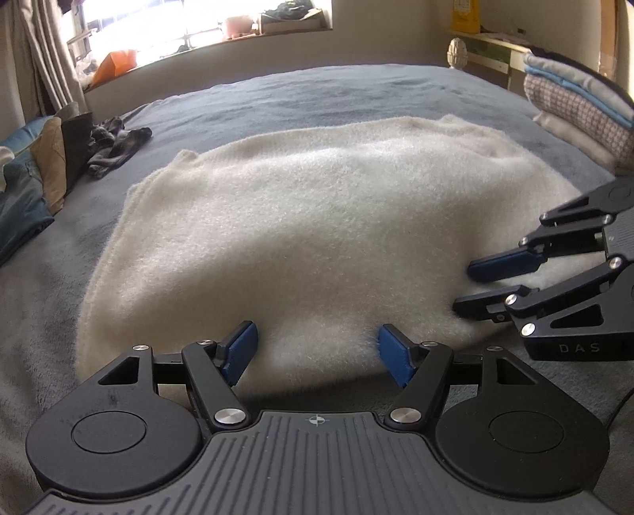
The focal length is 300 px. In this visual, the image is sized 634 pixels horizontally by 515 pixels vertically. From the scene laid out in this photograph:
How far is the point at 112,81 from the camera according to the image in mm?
1099

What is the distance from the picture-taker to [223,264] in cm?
16.9

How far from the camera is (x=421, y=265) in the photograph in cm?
18.0

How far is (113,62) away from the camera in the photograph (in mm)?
1039

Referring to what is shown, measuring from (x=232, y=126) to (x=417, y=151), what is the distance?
323mm

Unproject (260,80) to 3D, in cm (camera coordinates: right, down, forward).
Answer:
(-16.5, -51.7, 72.7)

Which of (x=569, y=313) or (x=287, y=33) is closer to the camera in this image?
(x=569, y=313)

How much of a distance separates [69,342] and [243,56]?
1.574 meters

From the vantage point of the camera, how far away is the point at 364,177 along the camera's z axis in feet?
0.739

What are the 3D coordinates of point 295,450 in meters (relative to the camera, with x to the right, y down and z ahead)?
(-0.005, 0.039, 0.052)

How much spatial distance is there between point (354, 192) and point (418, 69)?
0.843 m

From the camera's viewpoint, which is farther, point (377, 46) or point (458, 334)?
point (377, 46)

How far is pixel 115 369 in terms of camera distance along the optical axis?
7.4cm

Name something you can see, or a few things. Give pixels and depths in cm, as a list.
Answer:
- windowsill (237, 40): 118.4 cm
- grey bedcover (317, 95): 53.9 cm
- fluffy cream garment (317, 222): 19.2 cm

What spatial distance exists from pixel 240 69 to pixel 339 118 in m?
1.247

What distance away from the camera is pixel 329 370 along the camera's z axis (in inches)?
5.71

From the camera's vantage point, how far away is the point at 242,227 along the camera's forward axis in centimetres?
19.0

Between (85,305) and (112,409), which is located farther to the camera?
(85,305)
